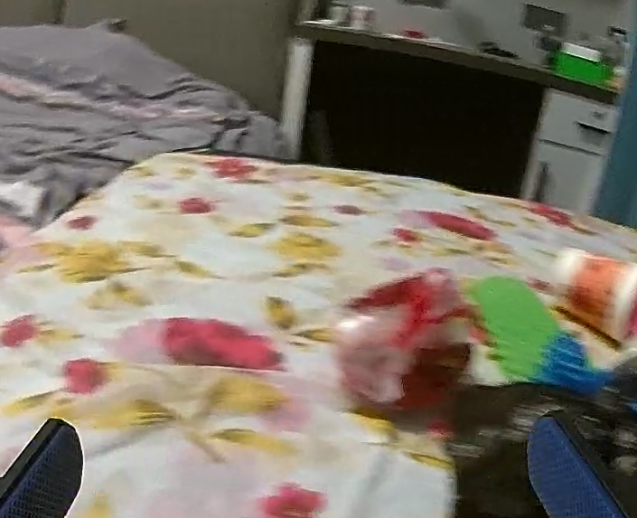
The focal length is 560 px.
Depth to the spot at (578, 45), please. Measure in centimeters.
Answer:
About 159.5 cm.
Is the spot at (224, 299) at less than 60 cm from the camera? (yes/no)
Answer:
Yes
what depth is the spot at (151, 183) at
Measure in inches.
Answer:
Its depth is about 23.1 in.
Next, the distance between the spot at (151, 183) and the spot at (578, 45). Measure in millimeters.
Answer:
That's roughly 1589 mm.
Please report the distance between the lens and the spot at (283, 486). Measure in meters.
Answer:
Its depth is about 0.244 m.
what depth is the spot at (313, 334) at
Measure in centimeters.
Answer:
The spot at (313, 334) sits about 36.9 cm away.
